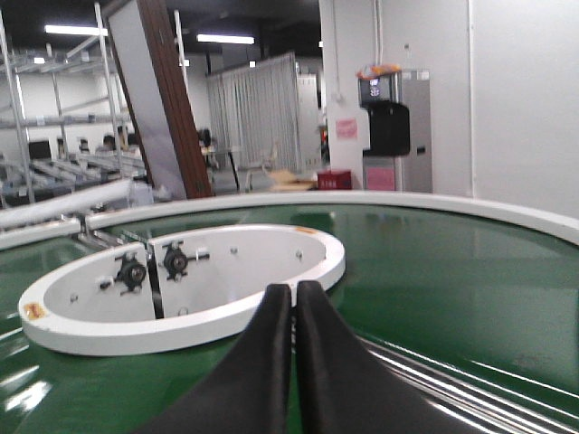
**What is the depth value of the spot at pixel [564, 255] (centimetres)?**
Approximately 90.6 cm.

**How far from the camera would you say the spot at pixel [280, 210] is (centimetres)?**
Roughly 165.7 cm from the viewpoint.

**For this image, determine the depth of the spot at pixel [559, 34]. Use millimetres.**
Looks like 3071 mm.

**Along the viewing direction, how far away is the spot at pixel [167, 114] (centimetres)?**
I'd estimate 207.2 cm.

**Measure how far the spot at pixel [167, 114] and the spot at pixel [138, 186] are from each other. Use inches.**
Best guess: 14.5 in.

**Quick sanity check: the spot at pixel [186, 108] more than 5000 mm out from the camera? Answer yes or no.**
No

